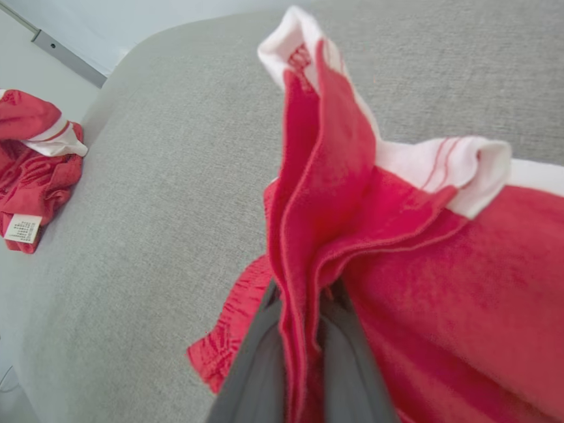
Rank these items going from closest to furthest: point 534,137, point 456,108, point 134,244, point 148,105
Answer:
point 534,137
point 456,108
point 134,244
point 148,105

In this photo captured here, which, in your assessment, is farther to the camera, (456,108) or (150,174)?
(150,174)

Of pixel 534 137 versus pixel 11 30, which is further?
pixel 11 30

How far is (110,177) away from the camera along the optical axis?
1.092 feet

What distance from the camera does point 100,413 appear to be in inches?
8.81

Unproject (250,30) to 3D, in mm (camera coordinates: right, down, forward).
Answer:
(-33, -186, 331)

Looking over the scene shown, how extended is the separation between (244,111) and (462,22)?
0.16 m

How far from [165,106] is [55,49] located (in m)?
0.76

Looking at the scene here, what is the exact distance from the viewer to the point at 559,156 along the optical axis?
12.9 cm

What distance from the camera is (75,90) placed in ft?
3.02

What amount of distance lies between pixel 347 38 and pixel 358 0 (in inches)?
2.01

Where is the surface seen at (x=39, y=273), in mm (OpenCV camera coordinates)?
(-258, 66, 357)

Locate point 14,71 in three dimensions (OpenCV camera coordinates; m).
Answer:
(-0.644, -0.338, 0.801)

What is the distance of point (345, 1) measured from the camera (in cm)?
27.2

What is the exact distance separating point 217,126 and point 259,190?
0.09 metres

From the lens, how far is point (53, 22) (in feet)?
2.94

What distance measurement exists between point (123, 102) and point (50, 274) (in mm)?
212

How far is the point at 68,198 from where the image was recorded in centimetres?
37.0

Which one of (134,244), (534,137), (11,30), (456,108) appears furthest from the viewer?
(11,30)

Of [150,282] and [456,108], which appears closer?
[456,108]

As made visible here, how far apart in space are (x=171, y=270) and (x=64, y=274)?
160mm

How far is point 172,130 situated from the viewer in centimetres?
30.5

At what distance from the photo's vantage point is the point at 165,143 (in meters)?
0.30
